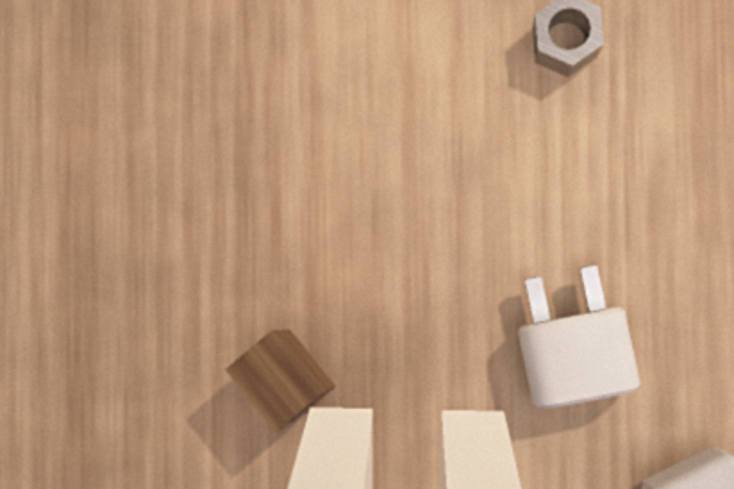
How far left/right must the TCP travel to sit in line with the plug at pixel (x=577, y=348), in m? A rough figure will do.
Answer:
right by 0.06
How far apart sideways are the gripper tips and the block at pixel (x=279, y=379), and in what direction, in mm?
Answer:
left by 50
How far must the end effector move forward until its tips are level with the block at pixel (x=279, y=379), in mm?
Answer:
101
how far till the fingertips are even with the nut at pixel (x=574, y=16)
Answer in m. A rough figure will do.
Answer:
0.17
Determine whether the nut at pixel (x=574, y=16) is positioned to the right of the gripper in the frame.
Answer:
Yes.
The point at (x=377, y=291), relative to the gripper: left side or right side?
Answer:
left
